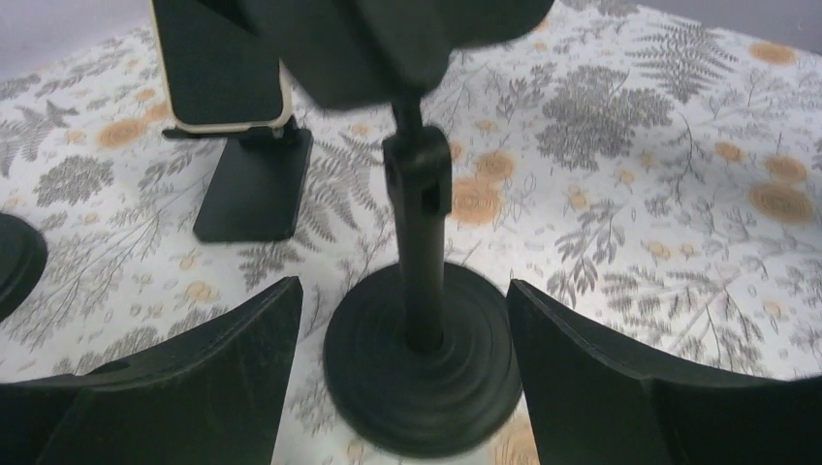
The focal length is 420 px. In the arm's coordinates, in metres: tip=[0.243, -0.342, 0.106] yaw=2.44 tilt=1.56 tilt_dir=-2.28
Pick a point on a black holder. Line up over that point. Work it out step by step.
Black holder: at (424, 383)
Where the gripper would land: (411, 379)
Offset right in the picture ≈ 0.007 m
Offset up in the picture ≈ -0.002 m
Picture right, in the arm's axes = (cos(yaw), sin(yaw)) = (cos(2.44), sin(2.44)) = (-0.764, 0.645)
Picture up, in the arm's axes = (-sin(yaw), cos(yaw)) = (-0.645, -0.764)
Move = offset right * picture right + offset up * picture up = 0.007 * (-0.764, 0.645) + (-0.002) * (-0.645, -0.764) = (-0.004, 0.006) m
Goal = tip + move = (0.243, -0.342) + (-0.004, 0.006) = (0.239, -0.336) m
Length of the move = sqrt((-0.004)^2 + 0.006^2) = 0.007 m
Lined up to begin with (within 0.02 m)? 0.007 < 0.02, so yes
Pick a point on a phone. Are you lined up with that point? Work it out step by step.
Phone: at (227, 81)
Where the gripper would land: (411, 379)
Offset right in the picture ≈ -0.109 m
Offset up in the picture ≈ 0.151 m
Picture right, in the arm's axes = (cos(yaw), sin(yaw)) = (cos(2.44), sin(2.44)) = (-0.764, 0.645)
Picture up, in the arm's axes = (-sin(yaw), cos(yaw)) = (-0.645, -0.764)
Move = offset right * picture right + offset up * picture up = -0.109 * (-0.764, 0.645) + 0.151 * (-0.645, -0.764) = (-0.014, -0.186) m
Goal = tip + move = (0.243, -0.342) + (-0.014, -0.186) = (0.229, -0.528) m
Length of the move = sqrt((-0.014)^2 + (-0.186)^2) = 0.187 m
Lined up (within 0.02 m)? 0.187 >= 0.02, so no
